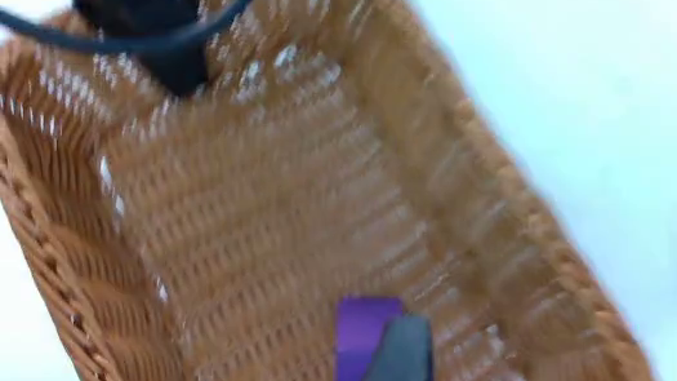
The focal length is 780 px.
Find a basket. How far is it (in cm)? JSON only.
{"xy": [196, 233], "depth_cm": 48.7}
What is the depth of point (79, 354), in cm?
35.0
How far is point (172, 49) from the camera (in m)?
0.392
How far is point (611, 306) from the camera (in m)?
0.401
